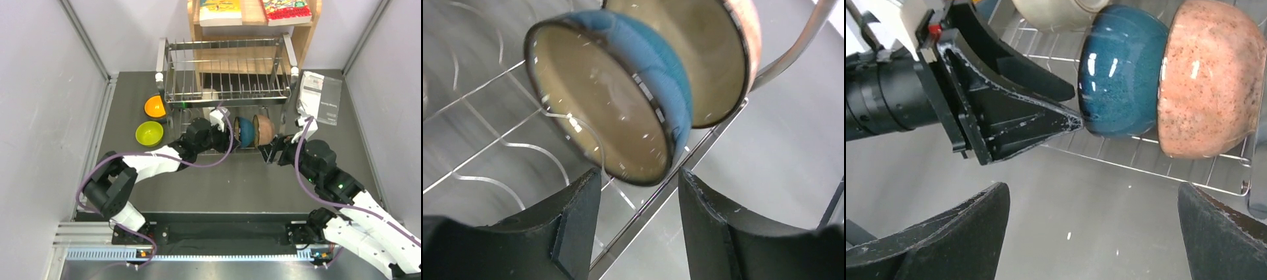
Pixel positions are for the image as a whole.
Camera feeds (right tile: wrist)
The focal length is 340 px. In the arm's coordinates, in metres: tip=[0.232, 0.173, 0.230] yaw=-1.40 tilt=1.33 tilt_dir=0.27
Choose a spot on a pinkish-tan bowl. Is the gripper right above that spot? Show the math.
Pinkish-tan bowl: pixel (1212, 76)
Going straight down, the gripper lands at: (1180, 250)
Gap right in the image: about 0.058 m
Gap up in the image: about 0.084 m
Image right, in the arm's axes = (cos(yaw), sin(yaw)) = (cos(-1.40), sin(-1.40)) = (0.170, -0.985)
Image up, in the arm's axes = (-sin(yaw), cos(yaw)) = (0.985, 0.170)
Move = gap right * image right + gap up * image up = 0.058 * (0.170, -0.985) + 0.084 * (0.985, 0.170) = (0.093, -0.043) m
New position = tip + move = (0.232, 0.173) + (0.093, -0.043) = (0.325, 0.130) m
Distance to move = sqrt(0.093^2 + (-0.043)^2) = 0.102 m
Lined up (within 0.02 m)? 0.102 >= 0.02, so no
